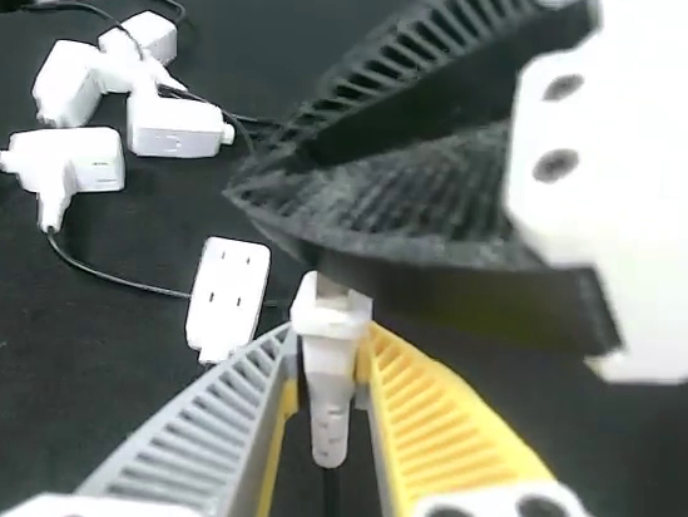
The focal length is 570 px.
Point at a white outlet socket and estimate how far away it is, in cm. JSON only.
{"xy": [229, 296], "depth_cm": 27.1}
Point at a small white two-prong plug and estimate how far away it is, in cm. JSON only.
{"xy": [326, 372], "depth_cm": 11.9}
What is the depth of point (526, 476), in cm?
8.0
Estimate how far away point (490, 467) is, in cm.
8.1
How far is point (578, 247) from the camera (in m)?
0.066
